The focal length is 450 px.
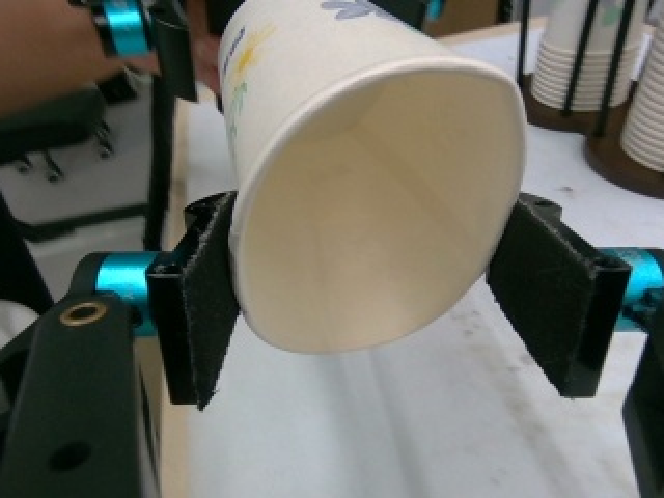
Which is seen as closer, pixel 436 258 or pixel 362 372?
pixel 436 258

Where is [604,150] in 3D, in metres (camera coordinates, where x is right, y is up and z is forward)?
(0.192, 0.069, 0.315)

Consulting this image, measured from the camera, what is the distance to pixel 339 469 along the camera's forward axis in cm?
18.5

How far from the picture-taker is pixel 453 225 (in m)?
0.10

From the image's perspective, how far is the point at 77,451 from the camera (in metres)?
0.05

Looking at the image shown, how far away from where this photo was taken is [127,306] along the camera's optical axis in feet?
0.23

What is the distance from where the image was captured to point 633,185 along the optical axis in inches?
11.46

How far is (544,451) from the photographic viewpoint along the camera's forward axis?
0.18 metres

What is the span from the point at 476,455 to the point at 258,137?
0.16 m

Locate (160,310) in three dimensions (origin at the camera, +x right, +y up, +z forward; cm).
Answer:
(-2.6, -0.9, 6.9)

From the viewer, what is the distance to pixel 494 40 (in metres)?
0.52

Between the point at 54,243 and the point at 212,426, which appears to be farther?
the point at 54,243

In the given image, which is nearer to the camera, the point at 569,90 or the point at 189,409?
the point at 189,409

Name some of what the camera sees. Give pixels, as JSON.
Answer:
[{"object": "cup", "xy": [380, 187]}]

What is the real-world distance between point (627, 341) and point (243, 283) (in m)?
0.20

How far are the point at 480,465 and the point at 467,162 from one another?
14.0 centimetres

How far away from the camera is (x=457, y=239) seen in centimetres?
10.0
